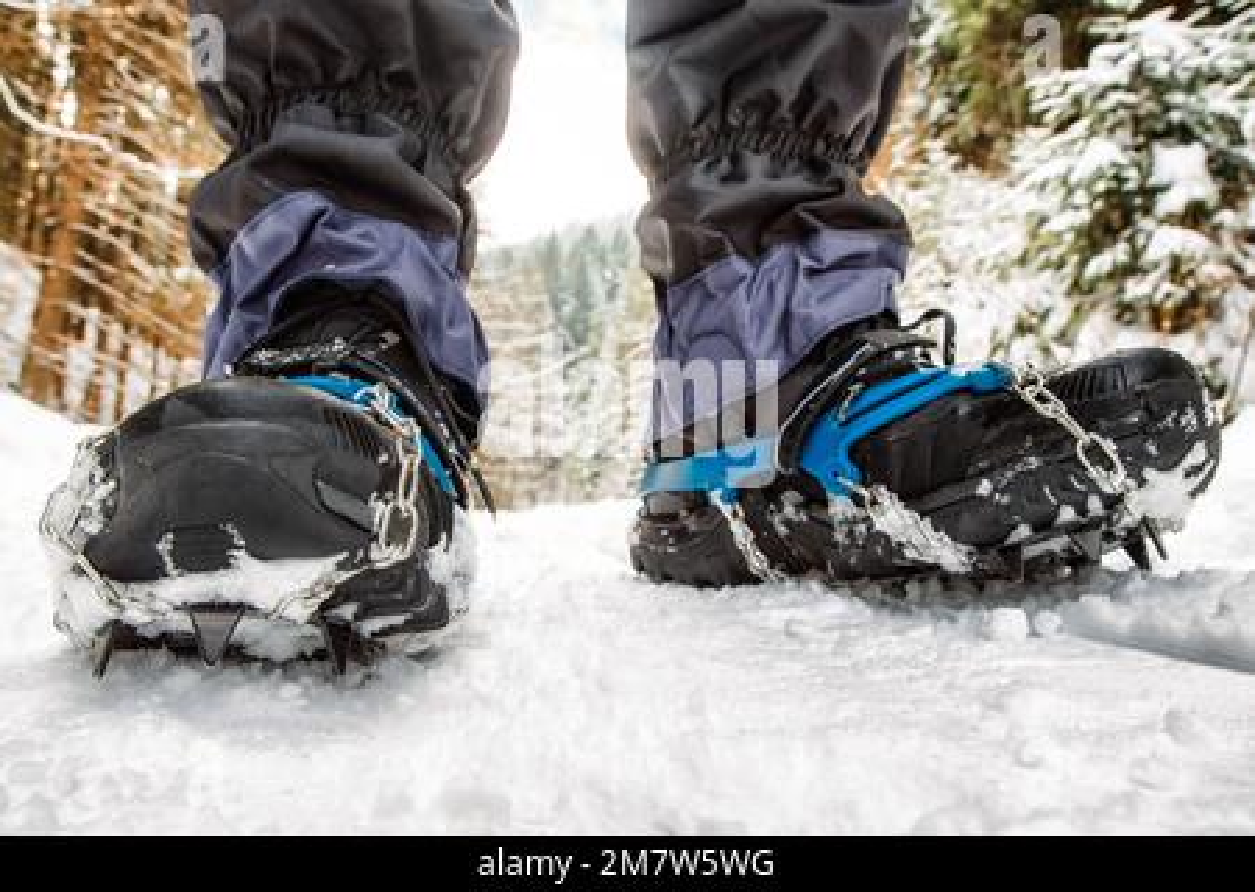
The image puts the blue crampon strap located at [824, 439] at a depth of 517 millimeters.
The estimated depth of the rubber crampon harness located at [854, 425] from the camera is 501 millimeters.
The image puts the spot at [366, 101] at a depth of 513 millimeters.
The scene depth at the spot at [746, 478] is 559 millimeters.
Relative to the camera, the spot at [260, 405] sits at a depth of 349 millimeters.
The spot at [916, 531] is at a depth of 470 millimeters.
